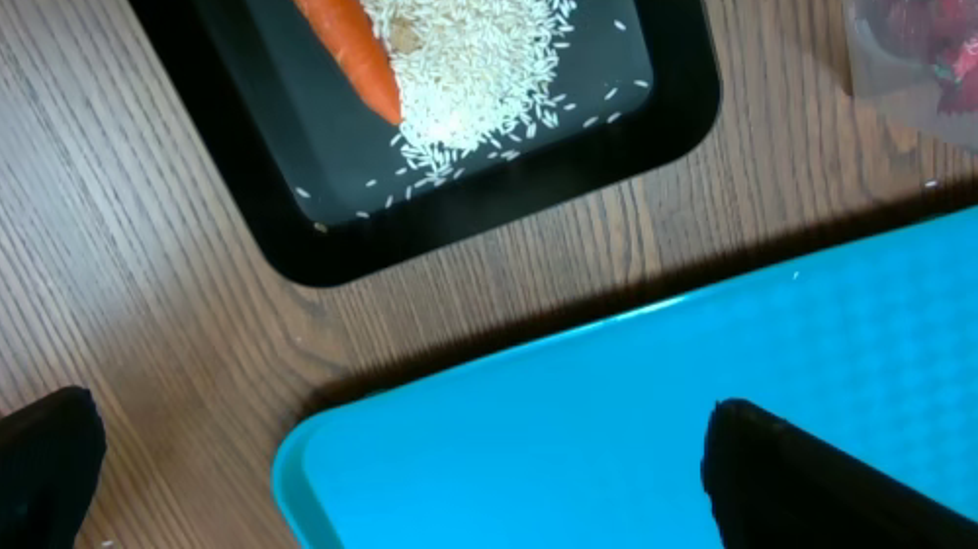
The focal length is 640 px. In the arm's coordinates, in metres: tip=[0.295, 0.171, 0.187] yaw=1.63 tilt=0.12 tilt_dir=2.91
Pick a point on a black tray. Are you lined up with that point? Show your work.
Black tray: at (292, 131)
Going straight down, the gripper lands at: (389, 127)
Error right in the picture ≈ -0.042 m
Error up in the picture ≈ -0.003 m
Picture right, in the arm's axes = (cos(yaw), sin(yaw)) = (cos(1.63), sin(1.63)) = (-0.059, 0.998)
Picture up, in the arm's axes = (-sin(yaw), cos(yaw)) = (-0.998, -0.059)
Move = error right * picture right + error up * picture up = -0.042 * (-0.059, 0.998) + (-0.003) * (-0.998, -0.059) = (0.005, -0.042) m
Target = tip + move = (0.295, 0.171) + (0.005, -0.042) = (0.300, 0.129) m
Distance to move = sqrt(0.005^2 + (-0.042)^2) = 0.042 m
Lined up (within 0.02 m)? 0.042 >= 0.02, so no
